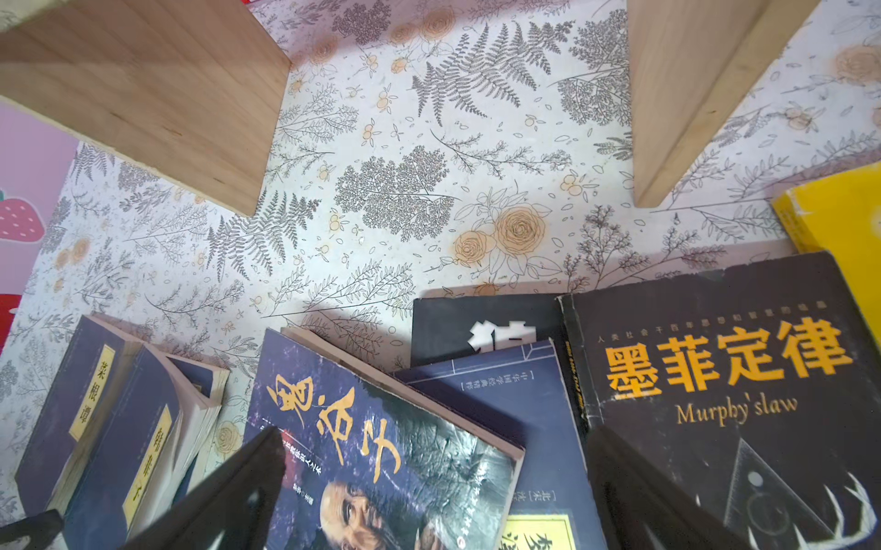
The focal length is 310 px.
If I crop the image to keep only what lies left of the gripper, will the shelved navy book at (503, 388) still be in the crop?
no
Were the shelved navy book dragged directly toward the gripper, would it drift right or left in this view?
left
